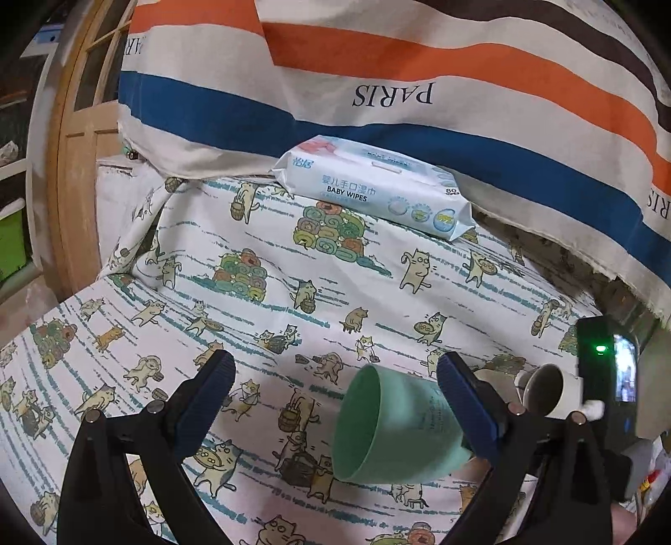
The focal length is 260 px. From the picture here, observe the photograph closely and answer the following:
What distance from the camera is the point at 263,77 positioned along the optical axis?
0.216 m

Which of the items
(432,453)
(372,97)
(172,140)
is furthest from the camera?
(372,97)

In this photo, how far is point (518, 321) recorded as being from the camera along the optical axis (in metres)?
0.258

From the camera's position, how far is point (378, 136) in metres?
0.301

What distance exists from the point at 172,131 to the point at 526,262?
0.507 metres

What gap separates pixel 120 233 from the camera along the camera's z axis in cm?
27.3

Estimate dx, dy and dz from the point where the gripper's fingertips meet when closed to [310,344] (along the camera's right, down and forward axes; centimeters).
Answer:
(-2.7, 3.8, 15.6)

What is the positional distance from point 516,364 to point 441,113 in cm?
35.5

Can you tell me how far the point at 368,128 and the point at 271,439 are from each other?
1.204 feet

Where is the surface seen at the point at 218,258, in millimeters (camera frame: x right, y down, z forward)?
(-146, -27, 302)

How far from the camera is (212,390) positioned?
0.086 m

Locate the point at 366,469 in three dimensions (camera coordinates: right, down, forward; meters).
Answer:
(0.019, 0.111, 0.121)

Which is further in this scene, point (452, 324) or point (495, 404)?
point (452, 324)

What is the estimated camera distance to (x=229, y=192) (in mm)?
258

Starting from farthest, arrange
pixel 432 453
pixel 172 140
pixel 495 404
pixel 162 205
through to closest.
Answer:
pixel 162 205
pixel 172 140
pixel 432 453
pixel 495 404

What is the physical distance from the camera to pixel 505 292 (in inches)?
9.88

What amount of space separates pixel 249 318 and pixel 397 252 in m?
0.193

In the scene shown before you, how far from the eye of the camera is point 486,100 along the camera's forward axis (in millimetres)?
213

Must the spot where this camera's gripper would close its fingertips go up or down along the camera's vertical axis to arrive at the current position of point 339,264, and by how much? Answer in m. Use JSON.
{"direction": "up", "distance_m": 0.051}

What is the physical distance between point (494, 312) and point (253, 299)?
11.58 inches

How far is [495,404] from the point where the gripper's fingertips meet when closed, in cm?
8.4

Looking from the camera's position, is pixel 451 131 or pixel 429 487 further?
pixel 451 131

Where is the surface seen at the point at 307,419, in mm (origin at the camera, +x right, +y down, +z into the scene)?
(-23, 120, 197)

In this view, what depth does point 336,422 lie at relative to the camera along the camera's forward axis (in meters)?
0.202

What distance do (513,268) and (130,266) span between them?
52.3cm

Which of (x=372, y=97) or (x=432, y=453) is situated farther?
(x=372, y=97)

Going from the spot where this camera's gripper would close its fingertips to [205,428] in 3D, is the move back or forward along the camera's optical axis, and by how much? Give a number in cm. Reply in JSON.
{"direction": "back", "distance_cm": 5.6}
